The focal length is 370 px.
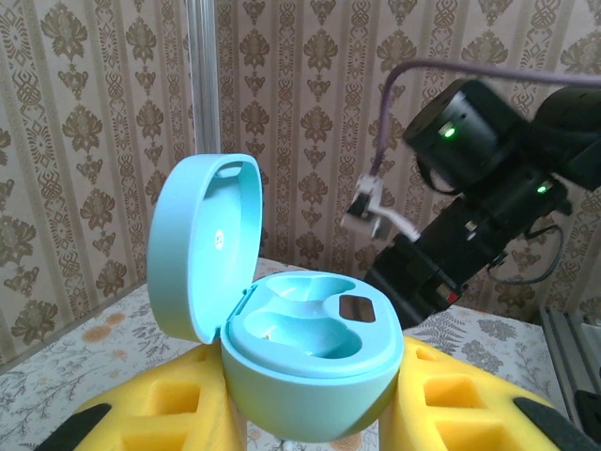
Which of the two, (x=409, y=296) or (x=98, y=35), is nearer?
(x=409, y=296)

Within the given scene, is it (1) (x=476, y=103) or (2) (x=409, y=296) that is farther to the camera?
(2) (x=409, y=296)

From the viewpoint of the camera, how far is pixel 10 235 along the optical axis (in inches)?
19.82

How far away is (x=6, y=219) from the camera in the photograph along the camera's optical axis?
49.5cm

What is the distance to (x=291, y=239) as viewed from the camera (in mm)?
852

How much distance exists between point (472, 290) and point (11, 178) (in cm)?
79.1

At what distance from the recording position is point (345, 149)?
0.73 metres

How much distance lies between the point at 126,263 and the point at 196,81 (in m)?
0.40

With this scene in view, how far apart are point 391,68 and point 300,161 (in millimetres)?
252

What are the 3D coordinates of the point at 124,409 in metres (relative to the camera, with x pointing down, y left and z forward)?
(0.033, 0.032, 0.064)

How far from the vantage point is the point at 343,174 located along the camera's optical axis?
0.75 metres

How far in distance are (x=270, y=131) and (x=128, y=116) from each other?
27.6 centimetres

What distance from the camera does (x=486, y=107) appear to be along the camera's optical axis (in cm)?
26.3

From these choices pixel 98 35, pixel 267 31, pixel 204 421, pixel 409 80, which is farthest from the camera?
pixel 267 31

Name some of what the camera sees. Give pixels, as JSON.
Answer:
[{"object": "hinged lid", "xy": [203, 245]}]

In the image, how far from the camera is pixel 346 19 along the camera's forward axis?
646 millimetres

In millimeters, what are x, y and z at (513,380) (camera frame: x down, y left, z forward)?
(219, -299, 516)

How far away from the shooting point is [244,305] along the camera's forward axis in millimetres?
90
